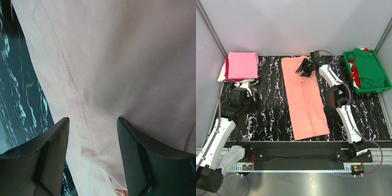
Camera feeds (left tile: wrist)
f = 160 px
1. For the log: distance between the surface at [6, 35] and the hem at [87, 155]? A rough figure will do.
About 23 cm
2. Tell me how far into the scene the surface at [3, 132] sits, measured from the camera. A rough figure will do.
About 65 cm
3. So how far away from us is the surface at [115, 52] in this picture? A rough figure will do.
About 12 cm
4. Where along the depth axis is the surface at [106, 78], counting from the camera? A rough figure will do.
About 14 cm
